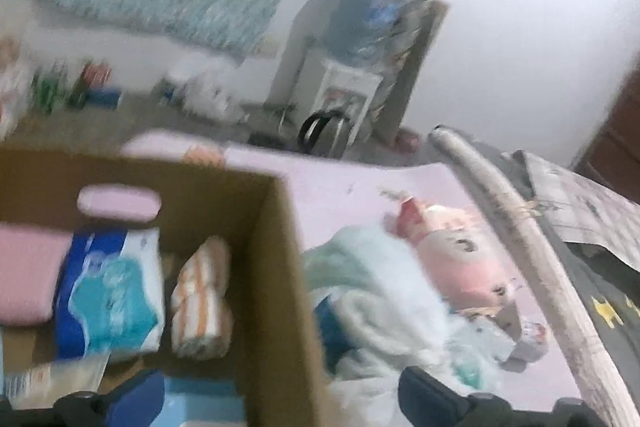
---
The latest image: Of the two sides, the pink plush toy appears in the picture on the right.
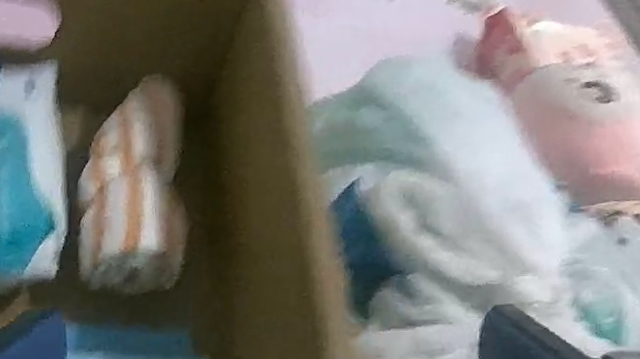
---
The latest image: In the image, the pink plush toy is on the right.
